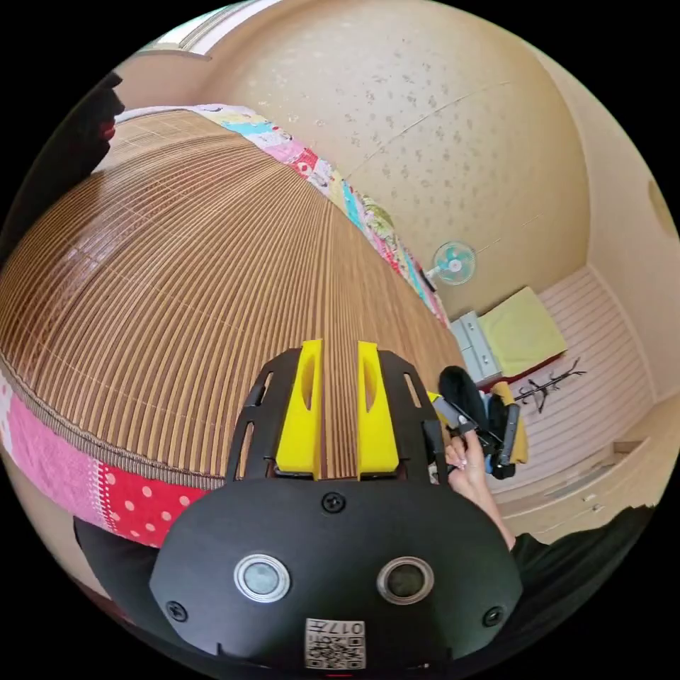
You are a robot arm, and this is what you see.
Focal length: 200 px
The depth of pixel (x=341, y=176) is 1.24m.
A string stretched from pixel (x=339, y=170) to pixel (x=505, y=341) would measure 2.61m.
From the viewpoint of this photo, pixel (x=494, y=233) is 1.52m away.
